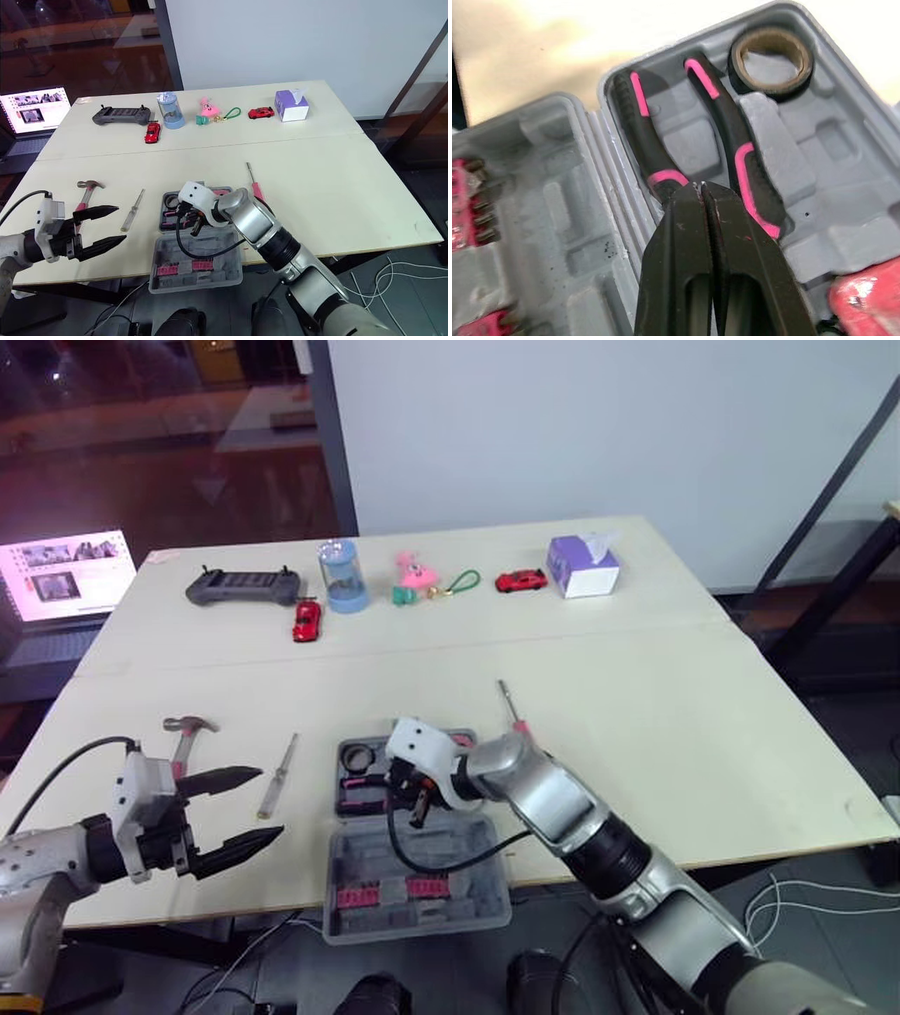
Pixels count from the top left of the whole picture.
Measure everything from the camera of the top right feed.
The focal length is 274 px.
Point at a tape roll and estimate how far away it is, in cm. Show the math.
Pixel: (772, 59)
Opposite edges: (730, 54), (811, 70)
Size in pixels = sqrt((811 - 730)**2 + (70 - 54)**2) = 83 px
Real size ~ 4.2 cm
Distance from the camera = focal length * real size / size in pixels = 274 * 4.2 / 83 = 13.9 cm
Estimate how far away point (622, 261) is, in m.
0.114
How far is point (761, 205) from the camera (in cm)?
11.3
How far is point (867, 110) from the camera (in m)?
0.124
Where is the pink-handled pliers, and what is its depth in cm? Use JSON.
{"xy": [732, 149], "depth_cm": 12.4}
